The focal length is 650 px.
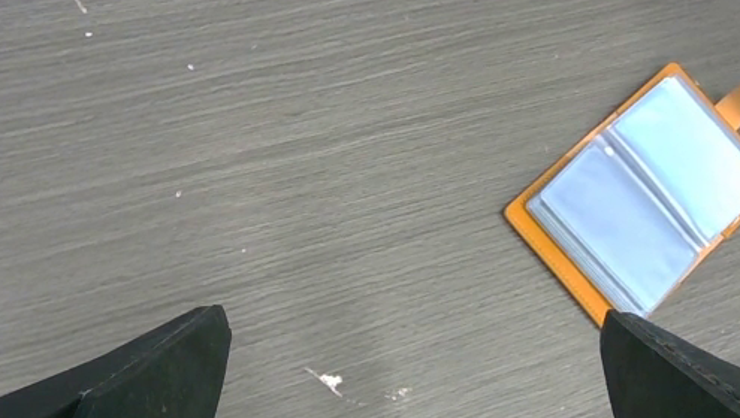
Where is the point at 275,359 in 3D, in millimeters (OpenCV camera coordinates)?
(-48, 78, 338)

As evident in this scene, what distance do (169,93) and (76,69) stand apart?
0.05 m

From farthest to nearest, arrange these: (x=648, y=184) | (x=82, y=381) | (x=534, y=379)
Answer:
(x=648, y=184) → (x=534, y=379) → (x=82, y=381)

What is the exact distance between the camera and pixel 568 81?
40.0 centimetres

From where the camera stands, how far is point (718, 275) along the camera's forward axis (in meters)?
0.38

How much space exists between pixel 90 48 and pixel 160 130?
6.0 centimetres

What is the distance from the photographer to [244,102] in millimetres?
370

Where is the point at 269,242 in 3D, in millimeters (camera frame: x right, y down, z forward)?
(-53, 18, 353)

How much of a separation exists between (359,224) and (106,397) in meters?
0.27

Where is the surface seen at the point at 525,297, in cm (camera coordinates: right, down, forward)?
(8.9, 5.1, 36.2)

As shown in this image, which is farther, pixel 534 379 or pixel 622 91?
pixel 622 91

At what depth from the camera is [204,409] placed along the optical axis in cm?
13.3

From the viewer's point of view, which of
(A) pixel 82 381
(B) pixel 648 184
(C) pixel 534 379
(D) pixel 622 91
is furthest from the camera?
(D) pixel 622 91

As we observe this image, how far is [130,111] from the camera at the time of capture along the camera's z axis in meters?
0.36

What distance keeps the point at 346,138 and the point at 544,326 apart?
15.6 cm

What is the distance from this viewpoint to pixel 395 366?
344 mm

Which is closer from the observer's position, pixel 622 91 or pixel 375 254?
pixel 375 254

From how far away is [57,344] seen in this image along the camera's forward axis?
32.8 cm

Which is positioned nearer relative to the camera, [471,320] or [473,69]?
[471,320]

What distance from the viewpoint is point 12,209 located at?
341mm

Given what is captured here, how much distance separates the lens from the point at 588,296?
14.19 inches

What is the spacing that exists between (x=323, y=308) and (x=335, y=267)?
0.02 m

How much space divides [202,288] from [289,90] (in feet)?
0.40
